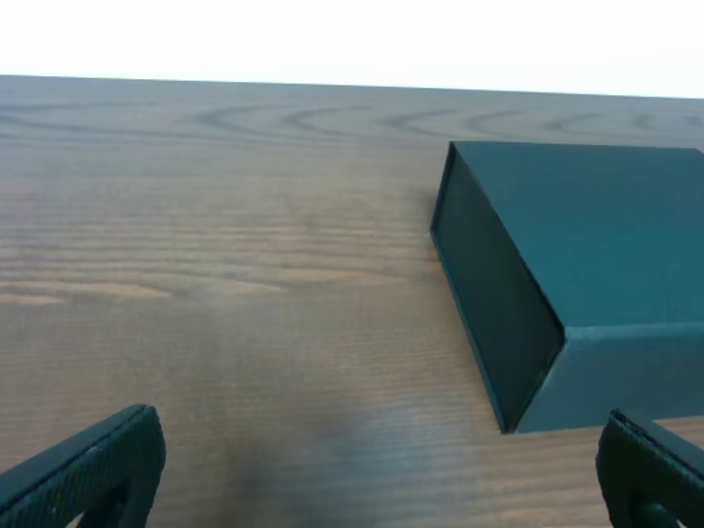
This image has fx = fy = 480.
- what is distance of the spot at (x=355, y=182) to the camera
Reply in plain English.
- Relative to the camera, the spot at (x=355, y=182) sits at a depth of 0.429 metres.
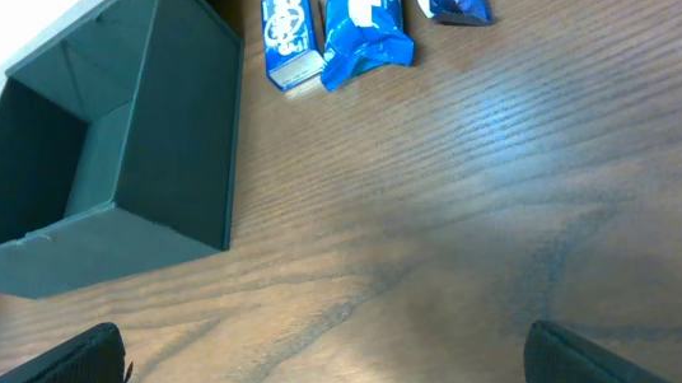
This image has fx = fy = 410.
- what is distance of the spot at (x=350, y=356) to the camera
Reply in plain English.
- Relative to the camera, the spot at (x=350, y=356) sits at a depth of 0.187 metres.
